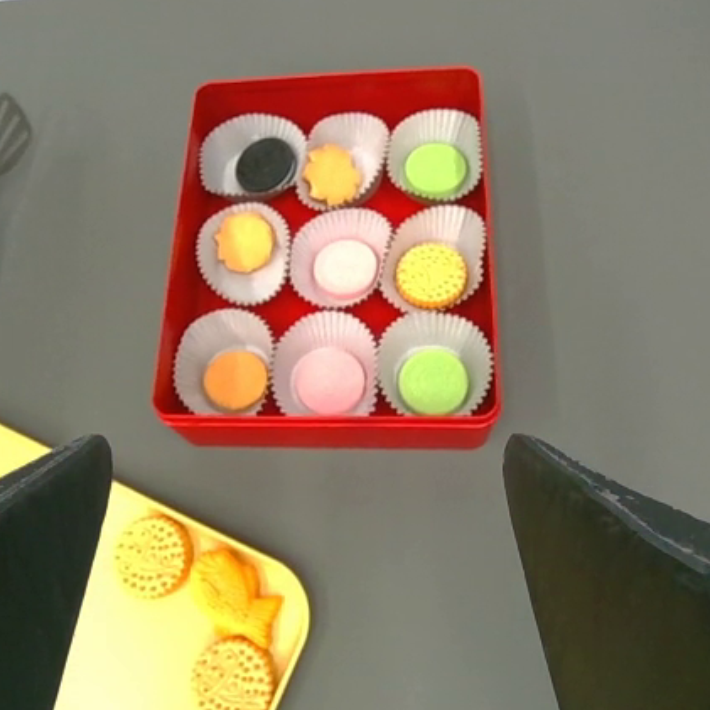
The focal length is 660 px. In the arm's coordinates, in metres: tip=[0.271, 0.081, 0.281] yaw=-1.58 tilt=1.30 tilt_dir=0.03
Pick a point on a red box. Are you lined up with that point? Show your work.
Red box: pixel (392, 95)
Going straight down, the gripper lands at: (370, 575)
Error right in the image ≈ 0.026 m
Error up in the image ≈ 0.321 m
Image right, in the arm's axes = (cos(yaw), sin(yaw)) = (cos(-1.58), sin(-1.58)) = (-0.009, -1.000)
Image up, in the arm's axes = (-sin(yaw), cos(yaw)) = (1.000, -0.009)
Move = error right × image right + error up × image up = 0.026 × (-0.009, -1.000) + 0.321 × (1.000, -0.009) = (0.321, -0.029) m
Goal = tip + move = (0.271, 0.081) + (0.321, -0.029) = (0.592, 0.052) m
Length of the move = √(0.321² + (-0.029)²) = 0.322 m
Lined up (within 0.02 m)? 0.322 ≥ 0.02, so no
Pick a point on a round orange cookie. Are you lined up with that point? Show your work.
Round orange cookie: pixel (432, 272)
Going straight down, the gripper lands at: (370, 575)
Error right in the image ≈ 0.047 m
Error up in the image ≈ 0.190 m
Image right, in the arm's axes = (cos(yaw), sin(yaw)) = (cos(-1.58), sin(-1.58)) = (-0.009, -1.000)
Image up, in the arm's axes = (-sin(yaw), cos(yaw)) = (1.000, -0.009)
Move = error right × image right + error up × image up = 0.047 × (-0.009, -1.000) + 0.190 × (1.000, -0.009) = (0.190, -0.049) m
Goal = tip + move = (0.271, 0.081) + (0.190, -0.049) = (0.461, 0.032) m
Length of the move = √(0.190² + (-0.049)²) = 0.196 m
Lined up (within 0.02 m)? 0.196 ≥ 0.02, so no
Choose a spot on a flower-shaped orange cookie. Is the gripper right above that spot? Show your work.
Flower-shaped orange cookie: pixel (331, 174)
Going straight down, the gripper lands at: (370, 575)
Error right in the image ≈ -0.019 m
Error up in the image ≈ 0.271 m
Image right, in the arm's axes = (cos(yaw), sin(yaw)) = (cos(-1.58), sin(-1.58)) = (-0.009, -1.000)
Image up, in the arm's axes = (-sin(yaw), cos(yaw)) = (1.000, -0.009)
Move = error right × image right + error up × image up = -0.019 × (-0.009, -1.000) + 0.271 × (1.000, -0.009) = (0.271, 0.017) m
Goal = tip + move = (0.271, 0.081) + (0.271, 0.017) = (0.542, 0.098) m
Length of the move = √(0.271² + 0.017²) = 0.272 m
Lined up (within 0.02 m)? 0.272 ≥ 0.02, so no
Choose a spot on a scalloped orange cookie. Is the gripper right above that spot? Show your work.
Scalloped orange cookie: pixel (155, 550)
Going straight down, the gripper lands at: (370, 575)
Error right in the image ≈ -0.129 m
Error up in the image ≈ 0.014 m
Image right, in the arm's axes = (cos(yaw), sin(yaw)) = (cos(-1.58), sin(-1.58)) = (-0.009, -1.000)
Image up, in the arm's axes = (-sin(yaw), cos(yaw)) = (1.000, -0.009)
Move = error right × image right + error up × image up = -0.129 × (-0.009, -1.000) + 0.014 × (1.000, -0.009) = (0.015, 0.129) m
Goal = tip + move = (0.271, 0.081) + (0.015, 0.129) = (0.286, 0.210) m
Length of the move = √(0.015² + 0.129²) = 0.130 m
Lined up (within 0.02 m)? 0.130 ≥ 0.02, so no
